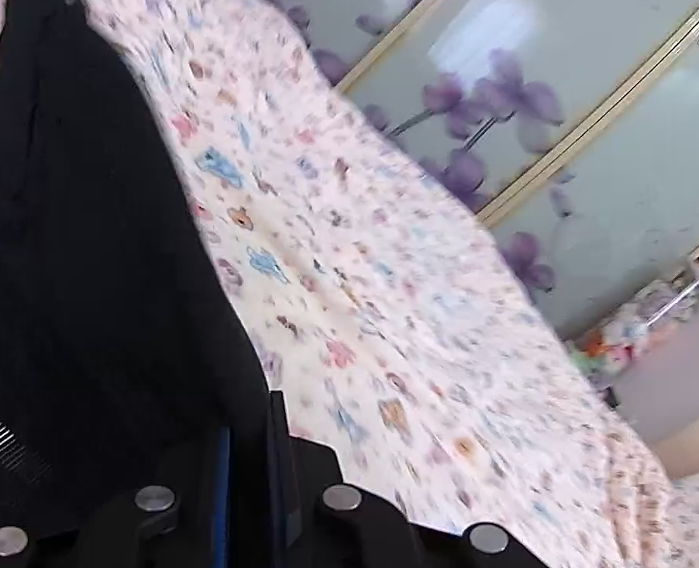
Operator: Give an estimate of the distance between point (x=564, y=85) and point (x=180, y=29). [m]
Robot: 1.76
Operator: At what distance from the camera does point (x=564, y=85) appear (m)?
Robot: 1.76
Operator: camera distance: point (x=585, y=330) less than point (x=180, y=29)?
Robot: no
